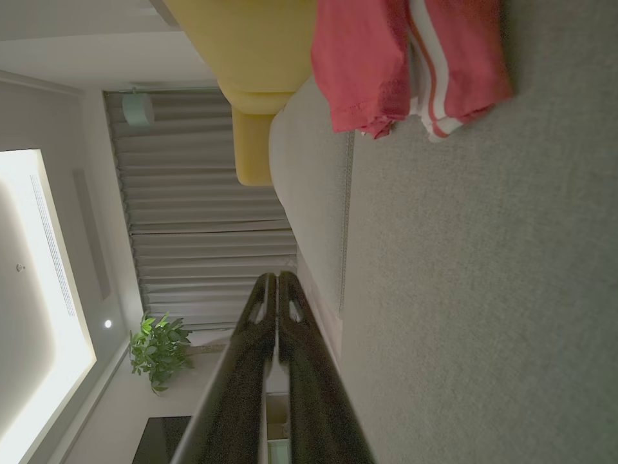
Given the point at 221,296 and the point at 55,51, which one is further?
the point at 221,296

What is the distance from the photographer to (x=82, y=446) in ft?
7.600

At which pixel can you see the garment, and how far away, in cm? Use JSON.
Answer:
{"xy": [409, 64], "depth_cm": 18.3}

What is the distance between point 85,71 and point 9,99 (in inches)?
24.97

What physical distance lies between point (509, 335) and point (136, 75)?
3152 mm

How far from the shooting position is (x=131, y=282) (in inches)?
146.71

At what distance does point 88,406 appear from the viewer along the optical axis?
2.652 m

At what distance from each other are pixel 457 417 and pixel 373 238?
0.157m

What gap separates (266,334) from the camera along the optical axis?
76mm

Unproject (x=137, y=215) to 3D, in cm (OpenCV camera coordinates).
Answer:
(-203.3, -20.1, 359.6)

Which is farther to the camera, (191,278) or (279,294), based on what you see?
(191,278)

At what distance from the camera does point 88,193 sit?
10.885ft

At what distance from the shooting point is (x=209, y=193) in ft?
12.033

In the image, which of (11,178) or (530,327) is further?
(11,178)

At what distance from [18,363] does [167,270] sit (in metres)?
1.888

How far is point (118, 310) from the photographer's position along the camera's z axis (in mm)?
3731

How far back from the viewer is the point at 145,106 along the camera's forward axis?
2.875m

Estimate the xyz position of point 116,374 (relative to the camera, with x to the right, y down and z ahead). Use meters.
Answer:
(-2.129, 1.576, 3.178)
